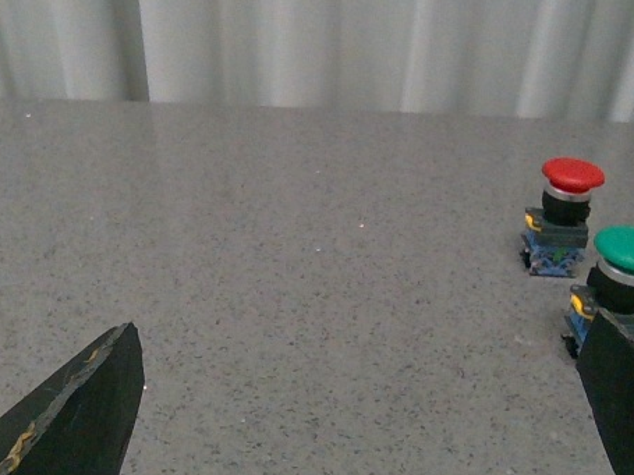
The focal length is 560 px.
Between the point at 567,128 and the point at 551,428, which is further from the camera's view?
the point at 567,128

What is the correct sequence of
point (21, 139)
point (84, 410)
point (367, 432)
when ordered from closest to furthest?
point (84, 410)
point (367, 432)
point (21, 139)

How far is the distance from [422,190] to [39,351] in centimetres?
33.4

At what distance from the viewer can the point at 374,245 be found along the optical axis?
16.42 inches

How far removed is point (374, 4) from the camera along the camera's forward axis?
641 mm

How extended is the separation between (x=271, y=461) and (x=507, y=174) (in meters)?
0.386

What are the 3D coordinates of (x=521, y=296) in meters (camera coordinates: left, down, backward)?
(-0.134, 0.038, -0.368)

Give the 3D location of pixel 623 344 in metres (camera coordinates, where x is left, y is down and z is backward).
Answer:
(-0.050, 0.017, -0.092)

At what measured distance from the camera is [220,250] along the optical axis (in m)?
0.408

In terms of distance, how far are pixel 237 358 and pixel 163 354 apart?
4.2cm

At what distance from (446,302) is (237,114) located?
41.5 centimetres

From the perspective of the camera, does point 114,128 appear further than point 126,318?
Yes

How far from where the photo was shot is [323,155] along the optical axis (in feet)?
1.875

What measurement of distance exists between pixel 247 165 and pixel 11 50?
0.390 metres

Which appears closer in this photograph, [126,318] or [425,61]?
[126,318]

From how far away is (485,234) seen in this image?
0.435 metres

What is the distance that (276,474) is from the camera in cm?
24.9

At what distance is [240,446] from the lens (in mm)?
260

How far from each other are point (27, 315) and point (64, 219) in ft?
0.406

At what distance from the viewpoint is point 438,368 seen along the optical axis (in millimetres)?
309

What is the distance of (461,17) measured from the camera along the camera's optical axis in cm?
63.5

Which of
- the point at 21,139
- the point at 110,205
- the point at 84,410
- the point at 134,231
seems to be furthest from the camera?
the point at 21,139

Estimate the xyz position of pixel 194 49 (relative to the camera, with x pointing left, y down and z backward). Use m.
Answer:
(0.150, -0.229, -0.666)
